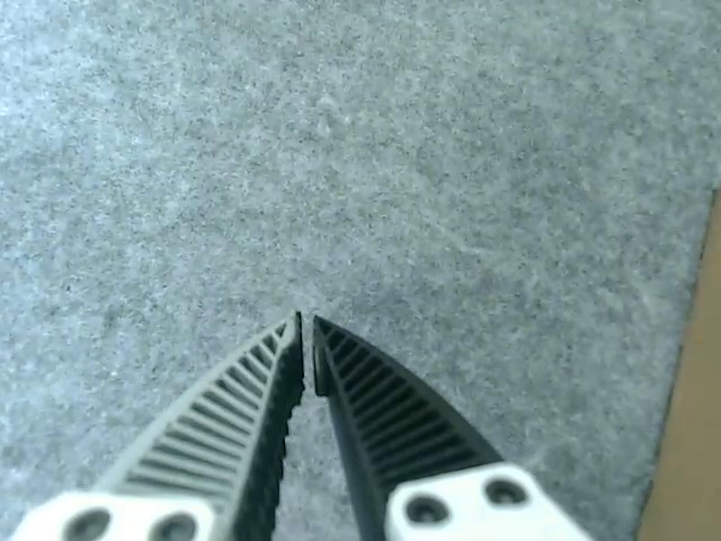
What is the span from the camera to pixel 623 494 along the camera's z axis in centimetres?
17.7

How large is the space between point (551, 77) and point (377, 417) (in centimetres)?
16.6

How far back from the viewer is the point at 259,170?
0.187 m

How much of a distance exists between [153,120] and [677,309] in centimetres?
20.8

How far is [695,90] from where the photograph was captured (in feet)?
0.672

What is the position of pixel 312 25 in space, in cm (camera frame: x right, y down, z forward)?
(-1.8, -9.7, 19.8)

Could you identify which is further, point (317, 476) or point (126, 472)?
point (317, 476)

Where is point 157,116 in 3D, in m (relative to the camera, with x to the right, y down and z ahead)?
(-0.074, -0.059, 0.188)

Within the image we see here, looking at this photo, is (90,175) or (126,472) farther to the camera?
(90,175)

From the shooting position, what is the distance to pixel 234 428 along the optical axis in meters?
0.093

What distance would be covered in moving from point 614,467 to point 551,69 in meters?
0.152

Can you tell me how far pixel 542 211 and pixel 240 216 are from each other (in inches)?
4.45

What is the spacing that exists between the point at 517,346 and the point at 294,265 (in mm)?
86

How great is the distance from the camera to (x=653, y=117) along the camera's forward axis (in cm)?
20.2

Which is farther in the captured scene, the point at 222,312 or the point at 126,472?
the point at 222,312

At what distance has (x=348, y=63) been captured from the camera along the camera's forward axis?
0.645 feet

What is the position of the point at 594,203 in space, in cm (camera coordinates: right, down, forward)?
(9.0, -2.8, 19.5)

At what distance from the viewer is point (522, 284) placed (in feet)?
0.620

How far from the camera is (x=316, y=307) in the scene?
7.18 inches

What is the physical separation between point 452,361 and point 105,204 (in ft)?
0.446

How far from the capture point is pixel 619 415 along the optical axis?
0.606 feet
